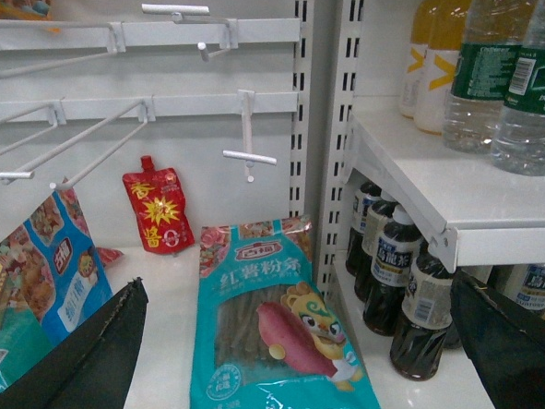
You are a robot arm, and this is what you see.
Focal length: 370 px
### If I want the fingers aimed exactly at the green wrap label located at (485, 67), how do I shift them without going forward?
22.2 centimeters right; 0.6 centimeters up

### Compute the distance between the fingertips and the teal packet located at (276, 361).
34.5 centimeters

### What's the range from the camera to the green wrap label located at (485, 67)?
37.6 centimeters

